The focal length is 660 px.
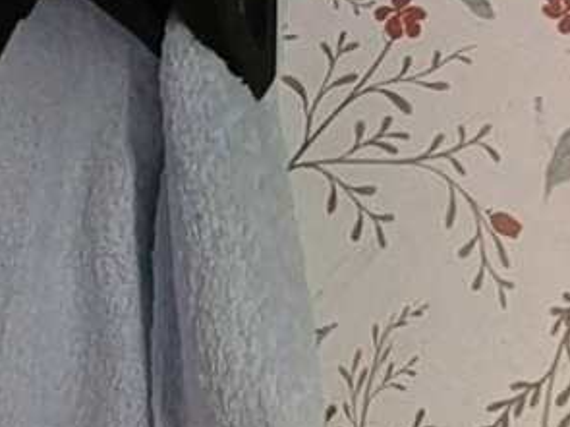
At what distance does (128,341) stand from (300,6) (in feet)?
0.40

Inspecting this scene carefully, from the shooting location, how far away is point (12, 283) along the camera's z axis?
18.8 centimetres

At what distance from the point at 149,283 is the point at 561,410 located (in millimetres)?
128

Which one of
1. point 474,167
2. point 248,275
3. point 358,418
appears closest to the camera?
point 248,275

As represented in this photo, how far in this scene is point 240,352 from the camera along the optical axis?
0.489 ft

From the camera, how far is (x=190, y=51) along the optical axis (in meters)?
0.17

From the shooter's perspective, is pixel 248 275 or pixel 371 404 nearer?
pixel 248 275

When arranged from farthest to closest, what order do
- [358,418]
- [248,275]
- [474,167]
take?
1. [474,167]
2. [358,418]
3. [248,275]

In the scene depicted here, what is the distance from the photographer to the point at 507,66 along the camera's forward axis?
212 mm

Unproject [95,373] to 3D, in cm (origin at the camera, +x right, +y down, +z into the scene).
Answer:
(-5.3, 4.7, 18.1)

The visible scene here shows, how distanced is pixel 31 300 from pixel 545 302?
0.15 m

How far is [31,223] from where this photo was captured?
0.19m

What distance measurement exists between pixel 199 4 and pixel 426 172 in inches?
3.42

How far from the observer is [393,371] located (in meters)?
0.18

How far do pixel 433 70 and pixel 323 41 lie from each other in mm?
38

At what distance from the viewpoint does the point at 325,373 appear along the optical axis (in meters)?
0.18

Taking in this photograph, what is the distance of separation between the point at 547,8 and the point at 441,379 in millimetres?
134

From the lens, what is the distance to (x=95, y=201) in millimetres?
195

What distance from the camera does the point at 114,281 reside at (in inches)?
7.43

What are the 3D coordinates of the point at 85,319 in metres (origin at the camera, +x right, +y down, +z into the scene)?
(-0.058, 0.032, 0.186)

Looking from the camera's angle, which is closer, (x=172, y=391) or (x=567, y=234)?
(x=172, y=391)

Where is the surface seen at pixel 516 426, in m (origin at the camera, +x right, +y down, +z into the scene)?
(0.069, 0.062, 0.180)

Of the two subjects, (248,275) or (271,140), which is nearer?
(248,275)
